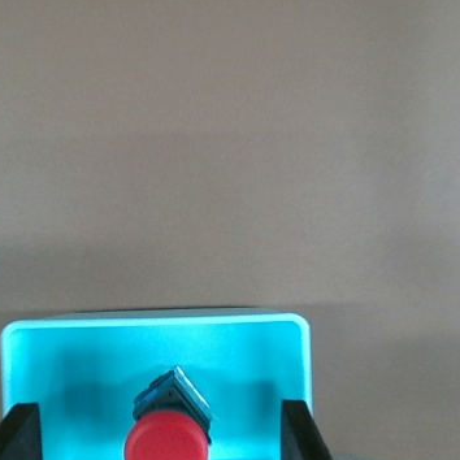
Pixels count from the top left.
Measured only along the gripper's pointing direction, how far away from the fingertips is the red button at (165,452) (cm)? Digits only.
5.5
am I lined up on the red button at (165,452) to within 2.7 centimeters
Nope
